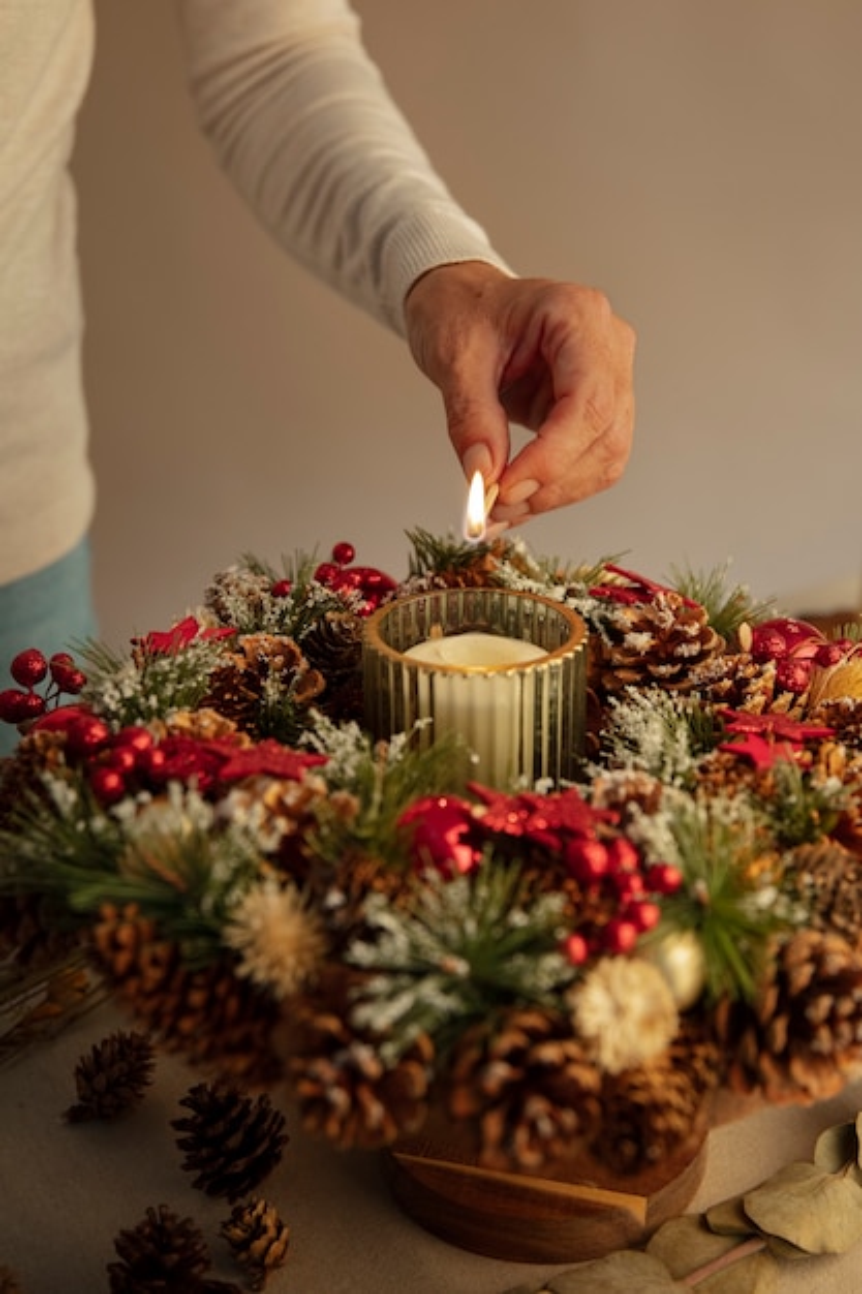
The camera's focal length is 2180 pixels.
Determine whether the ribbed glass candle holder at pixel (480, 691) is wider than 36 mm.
yes

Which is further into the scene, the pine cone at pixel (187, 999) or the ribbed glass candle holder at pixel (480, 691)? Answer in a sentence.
Between the pine cone at pixel (187, 999) and the ribbed glass candle holder at pixel (480, 691), the more distant from the lens is the ribbed glass candle holder.

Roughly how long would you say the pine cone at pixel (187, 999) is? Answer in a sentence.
Measured end to end, the pine cone at pixel (187, 999) is approximately 72 mm.

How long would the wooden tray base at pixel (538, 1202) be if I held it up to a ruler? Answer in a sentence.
The maximum extent of the wooden tray base at pixel (538, 1202) is roughly 104 mm.

